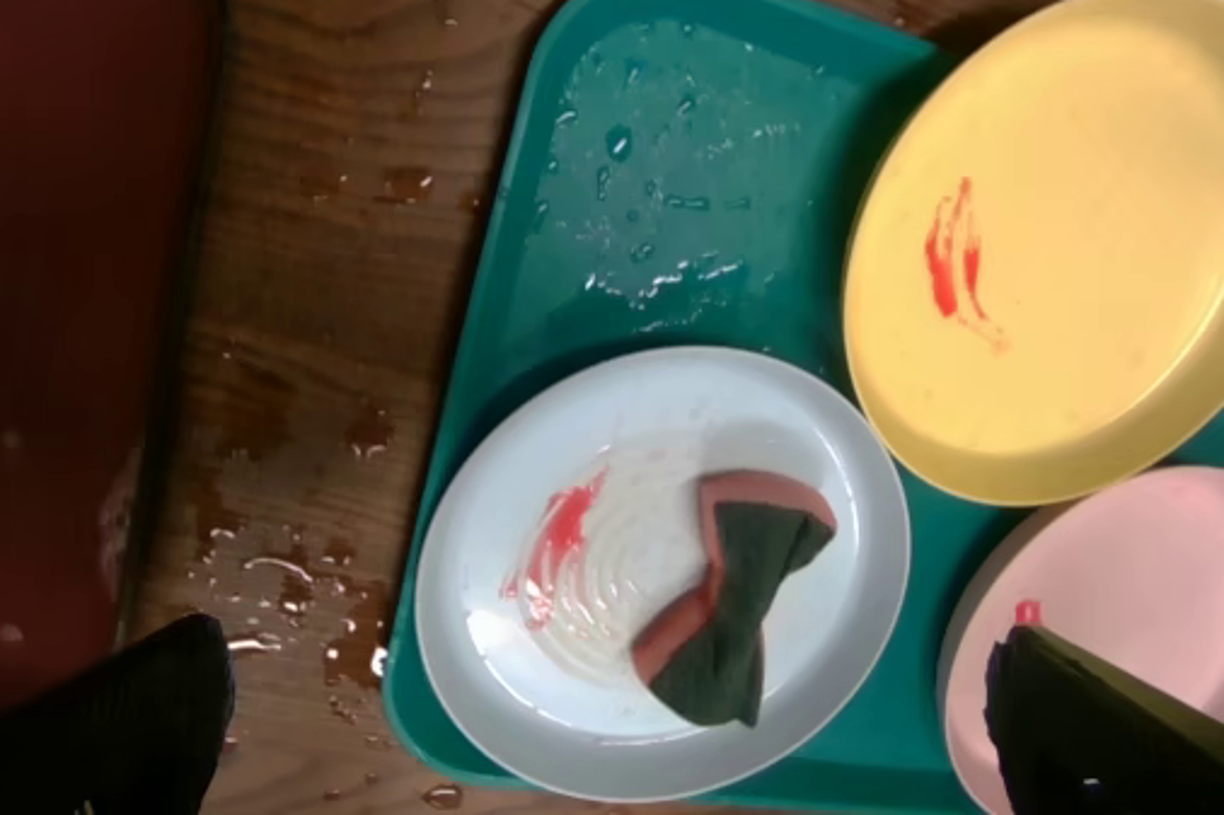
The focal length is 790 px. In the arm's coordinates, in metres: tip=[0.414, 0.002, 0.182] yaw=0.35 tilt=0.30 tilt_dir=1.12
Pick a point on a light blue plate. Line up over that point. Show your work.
Light blue plate: at (559, 668)
Going straight down, the gripper lands at: (495, 350)
Error right in the image: about 0.023 m
Error up in the image: about -0.131 m
Image right, in the arm's axes = (cos(yaw), sin(yaw)) = (cos(0.35), sin(0.35)) = (0.939, 0.343)
Image up, in the arm's axes = (-sin(yaw), cos(yaw)) = (-0.343, 0.939)
Move = error right * image right + error up * image up = 0.023 * (0.939, 0.343) + (-0.131) * (-0.343, 0.939) = (0.067, -0.115) m
Target = tip + move = (0.414, 0.002) + (0.067, -0.115) = (0.481, -0.113) m
Length of the move = sqrt(0.067^2 + (-0.115)^2) = 0.133 m
Already lined up (within 0.02 m)? 0.133 >= 0.02, so no
